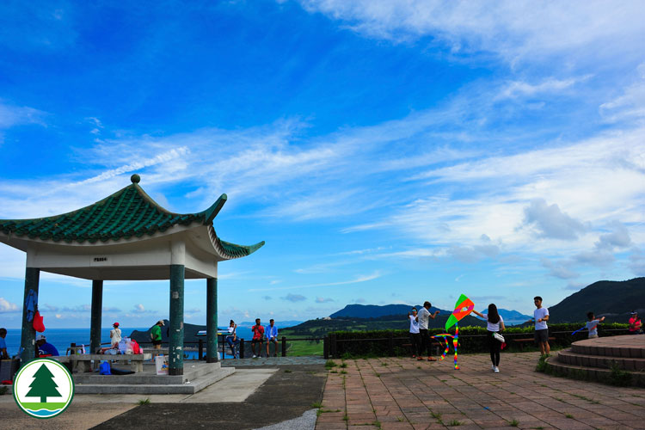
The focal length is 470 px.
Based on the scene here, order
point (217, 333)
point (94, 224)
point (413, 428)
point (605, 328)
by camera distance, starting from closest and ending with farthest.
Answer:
point (413, 428) → point (94, 224) → point (217, 333) → point (605, 328)

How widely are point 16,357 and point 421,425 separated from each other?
983cm

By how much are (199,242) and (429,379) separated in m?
6.37

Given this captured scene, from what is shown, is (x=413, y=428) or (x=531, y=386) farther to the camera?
(x=531, y=386)

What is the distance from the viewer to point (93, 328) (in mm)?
13984

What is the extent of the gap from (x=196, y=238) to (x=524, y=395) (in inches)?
305

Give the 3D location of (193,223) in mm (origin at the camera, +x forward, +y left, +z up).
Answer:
(10164, 2786, -177)

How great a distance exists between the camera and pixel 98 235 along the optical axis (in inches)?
410

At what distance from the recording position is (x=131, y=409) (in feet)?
26.4

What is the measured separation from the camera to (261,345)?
59.3ft

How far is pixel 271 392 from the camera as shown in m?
9.57

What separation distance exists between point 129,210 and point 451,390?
865 centimetres

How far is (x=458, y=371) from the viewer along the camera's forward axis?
461 inches

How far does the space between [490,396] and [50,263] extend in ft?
32.6

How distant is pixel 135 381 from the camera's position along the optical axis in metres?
10.2

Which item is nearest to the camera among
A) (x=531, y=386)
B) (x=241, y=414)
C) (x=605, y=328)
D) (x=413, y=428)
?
(x=413, y=428)

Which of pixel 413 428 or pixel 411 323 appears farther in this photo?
pixel 411 323

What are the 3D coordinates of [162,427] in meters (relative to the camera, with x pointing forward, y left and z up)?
(6.73, 2.30, -3.05)

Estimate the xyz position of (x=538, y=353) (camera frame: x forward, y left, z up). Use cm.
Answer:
(1598, -737, -473)

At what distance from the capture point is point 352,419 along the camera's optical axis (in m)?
6.93

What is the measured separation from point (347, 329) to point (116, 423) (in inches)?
459

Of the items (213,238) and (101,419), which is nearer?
(101,419)

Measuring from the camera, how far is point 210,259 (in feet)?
44.1
